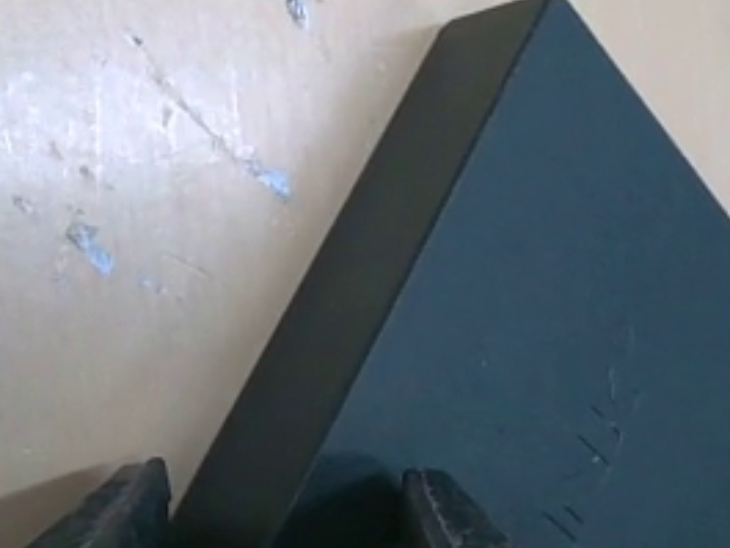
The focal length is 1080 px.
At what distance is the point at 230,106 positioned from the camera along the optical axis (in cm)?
16.1

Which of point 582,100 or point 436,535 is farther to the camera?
point 582,100

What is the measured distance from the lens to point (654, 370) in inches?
7.28

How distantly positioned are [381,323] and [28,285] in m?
0.05

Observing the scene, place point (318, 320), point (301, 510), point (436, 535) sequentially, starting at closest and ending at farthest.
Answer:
point (436, 535)
point (301, 510)
point (318, 320)

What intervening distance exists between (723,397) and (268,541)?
102 mm

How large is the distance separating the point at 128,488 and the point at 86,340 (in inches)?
0.99

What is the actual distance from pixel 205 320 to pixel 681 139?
0.12 meters

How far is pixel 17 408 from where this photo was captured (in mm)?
139

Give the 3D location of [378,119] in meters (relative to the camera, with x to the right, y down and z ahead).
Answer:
(0.002, -0.025, 0.180)

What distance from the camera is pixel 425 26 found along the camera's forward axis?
0.613ft

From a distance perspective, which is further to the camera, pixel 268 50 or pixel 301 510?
pixel 268 50

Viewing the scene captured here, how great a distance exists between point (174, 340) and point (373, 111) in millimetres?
52

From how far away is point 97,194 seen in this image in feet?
0.48

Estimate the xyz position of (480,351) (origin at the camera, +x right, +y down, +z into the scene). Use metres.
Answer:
(0.017, 0.011, 0.158)

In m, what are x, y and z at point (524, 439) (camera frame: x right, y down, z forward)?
(0.024, 0.025, 0.164)

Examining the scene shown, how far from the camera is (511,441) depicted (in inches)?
6.37

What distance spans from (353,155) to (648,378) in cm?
6.3

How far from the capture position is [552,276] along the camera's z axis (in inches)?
6.61

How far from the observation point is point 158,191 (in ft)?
0.50

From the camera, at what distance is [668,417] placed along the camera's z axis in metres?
0.19

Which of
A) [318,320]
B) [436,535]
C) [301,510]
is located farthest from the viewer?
[318,320]
